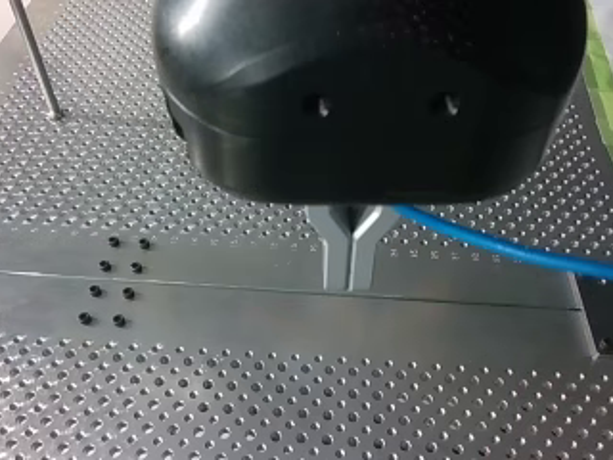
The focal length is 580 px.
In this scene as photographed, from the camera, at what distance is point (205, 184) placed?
25.09 inches

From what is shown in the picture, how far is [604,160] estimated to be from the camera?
2.211 ft

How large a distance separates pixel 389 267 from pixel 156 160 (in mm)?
293

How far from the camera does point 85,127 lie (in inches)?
27.34

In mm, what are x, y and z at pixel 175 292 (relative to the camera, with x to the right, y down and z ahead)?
(-122, 58, 538)

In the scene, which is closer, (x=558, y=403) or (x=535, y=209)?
(x=558, y=403)

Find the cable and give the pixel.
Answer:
(525, 255)

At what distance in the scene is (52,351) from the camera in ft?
1.62

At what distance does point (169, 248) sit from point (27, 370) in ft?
0.55

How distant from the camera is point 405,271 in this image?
22.07 inches

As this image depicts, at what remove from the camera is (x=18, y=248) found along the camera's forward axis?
569 millimetres

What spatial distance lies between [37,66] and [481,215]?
20.17 inches

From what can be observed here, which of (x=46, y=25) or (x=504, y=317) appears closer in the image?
(x=504, y=317)

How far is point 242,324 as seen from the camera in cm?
51.5

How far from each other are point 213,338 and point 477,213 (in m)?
0.30

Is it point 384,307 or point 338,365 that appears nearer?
point 338,365

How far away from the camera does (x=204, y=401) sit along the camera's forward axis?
465 millimetres

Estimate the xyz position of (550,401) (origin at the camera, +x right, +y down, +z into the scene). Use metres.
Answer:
(0.199, 0.140, 0.472)
